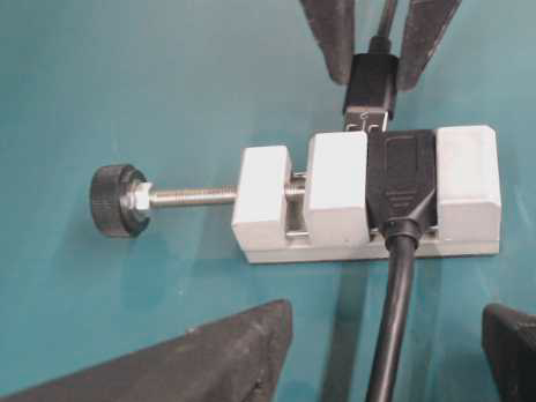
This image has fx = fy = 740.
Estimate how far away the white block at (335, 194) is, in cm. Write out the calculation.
Physical size ~ 2.6 cm
Endpoints: (334, 133), (336, 246)
Apparent size = sqrt((336 - 334)**2 + (246 - 133)**2) = 113 px
Depth = focal length * physical size / apparent size = 740 * 2.6 / 113 = 17.0 cm
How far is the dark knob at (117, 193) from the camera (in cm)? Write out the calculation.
Physical size ~ 1.7 cm
Endpoints: (116, 166), (120, 237)
Apparent size = sqrt((120 - 116)**2 + (237 - 166)**2) = 71 px
Depth = focal length * physical size / apparent size = 740 * 1.7 / 71 = 17.7 cm
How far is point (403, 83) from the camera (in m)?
0.18
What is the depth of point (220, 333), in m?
0.12
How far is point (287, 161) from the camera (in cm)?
17.8
